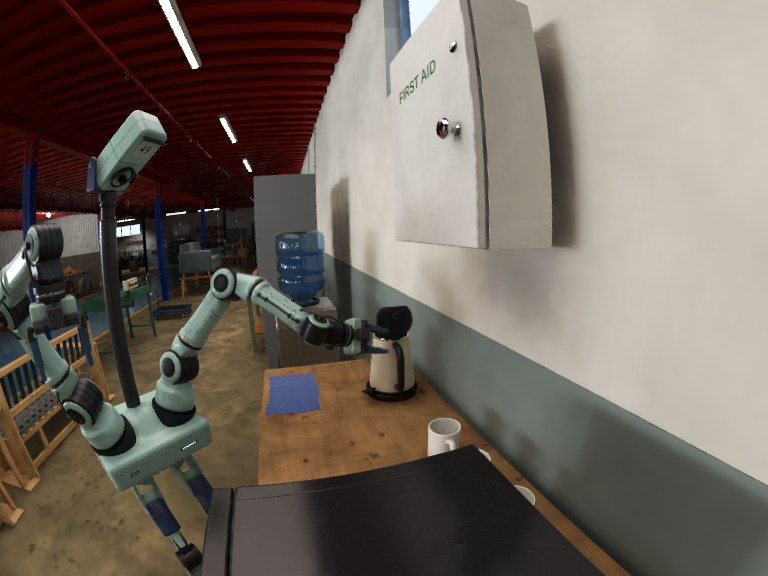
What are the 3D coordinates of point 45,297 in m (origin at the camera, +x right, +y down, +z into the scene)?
(-0.565, 0.016, 0.345)

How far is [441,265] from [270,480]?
2.633 ft

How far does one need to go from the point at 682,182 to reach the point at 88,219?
15.153 metres

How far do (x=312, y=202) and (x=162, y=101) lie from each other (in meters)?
2.474

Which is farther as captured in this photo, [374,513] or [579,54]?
[579,54]

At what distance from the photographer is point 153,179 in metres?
5.827

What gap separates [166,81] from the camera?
7.439 ft

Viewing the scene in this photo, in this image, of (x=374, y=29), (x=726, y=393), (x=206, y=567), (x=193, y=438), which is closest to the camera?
(x=206, y=567)

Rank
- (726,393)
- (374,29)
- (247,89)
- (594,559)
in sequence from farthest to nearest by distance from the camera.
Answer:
(247,89) > (374,29) > (594,559) > (726,393)

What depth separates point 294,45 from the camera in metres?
2.162

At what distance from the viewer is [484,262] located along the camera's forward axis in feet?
2.687

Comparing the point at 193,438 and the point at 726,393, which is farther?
the point at 193,438

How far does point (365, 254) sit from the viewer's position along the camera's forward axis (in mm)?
2033

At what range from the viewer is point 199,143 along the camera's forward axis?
4.521m

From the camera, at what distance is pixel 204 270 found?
7197mm

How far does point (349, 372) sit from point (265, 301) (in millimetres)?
578

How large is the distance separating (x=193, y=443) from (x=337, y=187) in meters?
2.466

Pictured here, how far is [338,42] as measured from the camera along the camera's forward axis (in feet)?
7.214

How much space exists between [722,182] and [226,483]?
7.454 ft

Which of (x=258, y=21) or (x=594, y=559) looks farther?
(x=258, y=21)

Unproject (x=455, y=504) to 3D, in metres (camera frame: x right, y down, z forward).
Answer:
(0.079, 0.240, 0.307)

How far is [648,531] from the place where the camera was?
1.040 ft

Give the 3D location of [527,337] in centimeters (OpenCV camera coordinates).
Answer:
(31.4, 10.8, 67.4)
